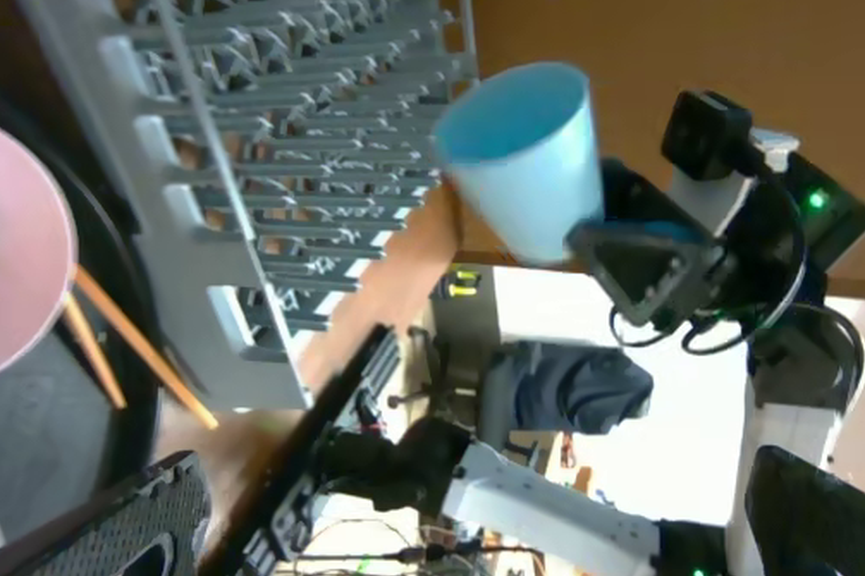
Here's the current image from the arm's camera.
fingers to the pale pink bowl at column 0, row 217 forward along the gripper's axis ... 184mm
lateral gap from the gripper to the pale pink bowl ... 234mm left
